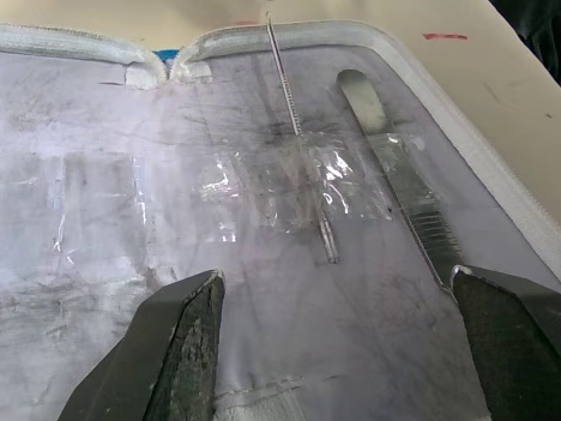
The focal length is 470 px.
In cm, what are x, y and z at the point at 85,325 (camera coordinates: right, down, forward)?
(-3.8, 2.2, 9.2)

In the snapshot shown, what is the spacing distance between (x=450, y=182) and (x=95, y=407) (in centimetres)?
10.7

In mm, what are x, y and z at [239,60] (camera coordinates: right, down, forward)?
(-14, -52, 167)

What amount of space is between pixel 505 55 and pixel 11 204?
0.187 meters

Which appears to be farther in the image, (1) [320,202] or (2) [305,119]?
(2) [305,119]

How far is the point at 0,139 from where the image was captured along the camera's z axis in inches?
4.95

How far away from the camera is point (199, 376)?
0.240 feet

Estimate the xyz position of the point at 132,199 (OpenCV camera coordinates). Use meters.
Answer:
(-0.036, -0.003, 0.116)

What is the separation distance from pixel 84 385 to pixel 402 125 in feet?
0.393

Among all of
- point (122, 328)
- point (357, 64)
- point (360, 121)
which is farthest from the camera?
point (357, 64)

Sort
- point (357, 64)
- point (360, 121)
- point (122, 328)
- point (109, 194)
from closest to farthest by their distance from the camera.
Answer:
1. point (122, 328)
2. point (109, 194)
3. point (360, 121)
4. point (357, 64)

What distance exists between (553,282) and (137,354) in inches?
3.77

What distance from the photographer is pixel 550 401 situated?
0.062 metres

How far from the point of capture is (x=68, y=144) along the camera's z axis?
4.98 inches

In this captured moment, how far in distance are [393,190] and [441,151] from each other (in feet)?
0.093

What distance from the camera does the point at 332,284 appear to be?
103mm

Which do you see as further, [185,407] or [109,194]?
[109,194]

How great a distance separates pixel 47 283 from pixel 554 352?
0.304ft

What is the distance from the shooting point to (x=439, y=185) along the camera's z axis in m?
0.130

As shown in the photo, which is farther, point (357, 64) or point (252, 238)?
point (357, 64)

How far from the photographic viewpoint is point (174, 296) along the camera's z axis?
0.077m

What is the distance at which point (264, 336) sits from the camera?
3.70 inches

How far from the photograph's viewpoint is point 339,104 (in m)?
0.151
